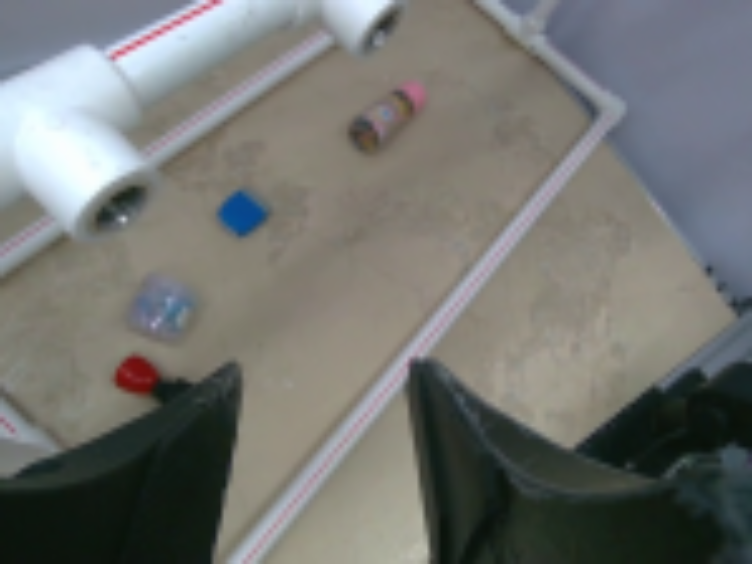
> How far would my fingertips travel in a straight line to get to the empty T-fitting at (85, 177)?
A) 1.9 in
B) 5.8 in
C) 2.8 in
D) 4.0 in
D
